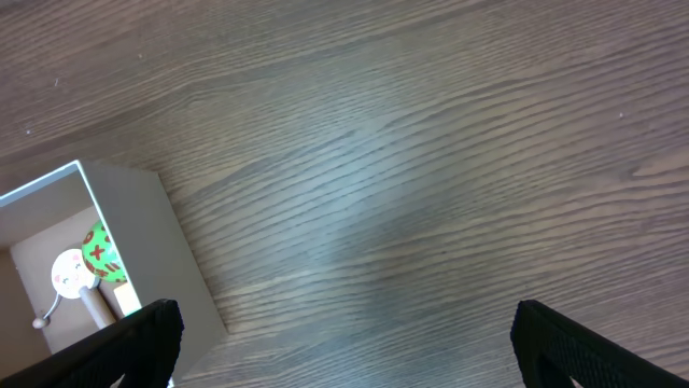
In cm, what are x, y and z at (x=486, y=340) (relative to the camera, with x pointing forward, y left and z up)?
(33.7, -14.0, -14.3)

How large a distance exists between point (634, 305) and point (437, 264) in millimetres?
188

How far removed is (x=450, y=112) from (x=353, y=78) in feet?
0.340

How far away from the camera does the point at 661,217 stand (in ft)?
1.082

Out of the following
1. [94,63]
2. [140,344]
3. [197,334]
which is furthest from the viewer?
[94,63]

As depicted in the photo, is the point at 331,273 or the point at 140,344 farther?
the point at 331,273

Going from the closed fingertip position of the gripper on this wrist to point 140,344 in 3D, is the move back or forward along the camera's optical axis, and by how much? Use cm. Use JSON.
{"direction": "back", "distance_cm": 1.7}

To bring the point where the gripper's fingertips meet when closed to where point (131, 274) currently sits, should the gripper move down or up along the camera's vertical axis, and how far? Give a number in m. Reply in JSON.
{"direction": "down", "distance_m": 0.027}

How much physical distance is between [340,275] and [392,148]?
0.450 ft

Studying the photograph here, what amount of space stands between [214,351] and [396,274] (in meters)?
0.202

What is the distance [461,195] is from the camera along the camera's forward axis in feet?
1.129

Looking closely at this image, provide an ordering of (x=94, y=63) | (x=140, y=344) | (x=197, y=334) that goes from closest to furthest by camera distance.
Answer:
(x=140, y=344), (x=197, y=334), (x=94, y=63)

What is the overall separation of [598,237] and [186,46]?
0.459 m

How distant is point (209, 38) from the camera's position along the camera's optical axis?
36.9cm

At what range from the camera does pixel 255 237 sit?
0.357 metres

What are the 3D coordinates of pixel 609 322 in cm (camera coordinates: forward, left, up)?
(32.9, -25.6, -12.4)

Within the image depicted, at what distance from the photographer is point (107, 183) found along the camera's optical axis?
0.928ft

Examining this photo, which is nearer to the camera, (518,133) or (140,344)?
(140,344)

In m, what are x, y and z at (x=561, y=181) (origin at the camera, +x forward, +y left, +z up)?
(0.338, -0.214, 0.011)

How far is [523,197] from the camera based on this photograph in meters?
0.340

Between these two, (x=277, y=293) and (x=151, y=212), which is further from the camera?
(x=277, y=293)

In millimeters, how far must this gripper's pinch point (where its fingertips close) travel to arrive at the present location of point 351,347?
278

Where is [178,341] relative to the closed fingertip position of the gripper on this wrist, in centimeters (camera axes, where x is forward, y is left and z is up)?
(0.2, 4.5, -0.6)

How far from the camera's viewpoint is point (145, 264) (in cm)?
28.3

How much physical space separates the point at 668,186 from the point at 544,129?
12.6cm

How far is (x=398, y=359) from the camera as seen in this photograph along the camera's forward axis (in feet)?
1.122

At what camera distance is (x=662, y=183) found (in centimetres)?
33.1
